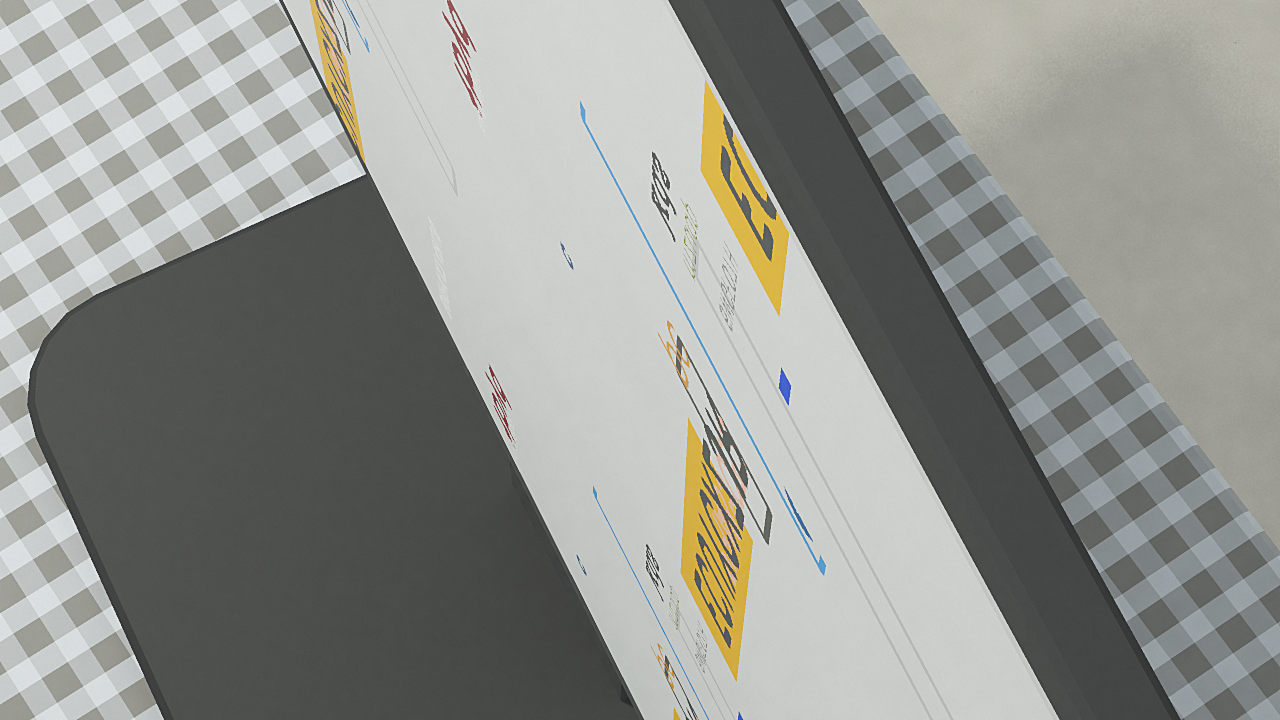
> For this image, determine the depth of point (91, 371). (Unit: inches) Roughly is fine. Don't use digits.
Thirty inches
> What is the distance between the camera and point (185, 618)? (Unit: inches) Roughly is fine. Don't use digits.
Thirty inches
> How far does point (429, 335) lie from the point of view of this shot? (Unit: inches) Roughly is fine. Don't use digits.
Thirty inches
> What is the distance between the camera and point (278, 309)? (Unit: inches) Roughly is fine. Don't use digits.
Thirty-one inches
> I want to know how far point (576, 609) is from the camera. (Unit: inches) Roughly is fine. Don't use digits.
Twenty-nine inches
